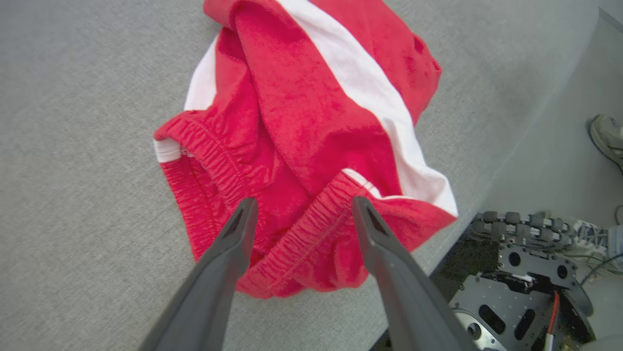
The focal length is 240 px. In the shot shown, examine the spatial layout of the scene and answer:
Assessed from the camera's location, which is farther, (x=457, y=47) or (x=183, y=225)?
(x=457, y=47)

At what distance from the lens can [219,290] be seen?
67mm

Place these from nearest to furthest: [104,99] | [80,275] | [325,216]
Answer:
1. [325,216]
2. [80,275]
3. [104,99]

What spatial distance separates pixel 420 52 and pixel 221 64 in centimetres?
14.5

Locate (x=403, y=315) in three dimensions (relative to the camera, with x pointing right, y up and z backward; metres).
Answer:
(0.023, -0.033, -0.060)

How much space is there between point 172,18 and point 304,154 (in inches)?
6.96

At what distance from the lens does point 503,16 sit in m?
0.249

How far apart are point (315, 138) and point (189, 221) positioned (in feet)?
0.316

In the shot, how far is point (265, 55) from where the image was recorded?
15.2 cm

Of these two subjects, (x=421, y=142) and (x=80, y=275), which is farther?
(x=421, y=142)

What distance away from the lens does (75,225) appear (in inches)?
6.00

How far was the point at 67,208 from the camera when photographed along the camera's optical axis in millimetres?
154

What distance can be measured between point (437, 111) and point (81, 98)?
289 mm

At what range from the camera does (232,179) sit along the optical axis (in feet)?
0.466

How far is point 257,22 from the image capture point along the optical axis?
0.499 feet

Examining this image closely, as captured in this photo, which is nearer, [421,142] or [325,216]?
[325,216]

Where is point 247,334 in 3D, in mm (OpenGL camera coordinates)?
(-44, -100, -159)

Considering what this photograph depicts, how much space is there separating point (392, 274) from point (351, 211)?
0.056m

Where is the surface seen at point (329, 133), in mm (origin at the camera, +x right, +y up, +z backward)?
(10, 30, -137)

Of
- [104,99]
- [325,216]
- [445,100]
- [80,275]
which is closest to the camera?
[325,216]

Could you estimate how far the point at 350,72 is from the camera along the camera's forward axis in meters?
0.146

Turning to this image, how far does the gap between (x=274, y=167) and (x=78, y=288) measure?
0.484 ft

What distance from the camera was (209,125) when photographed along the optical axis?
5.28 inches
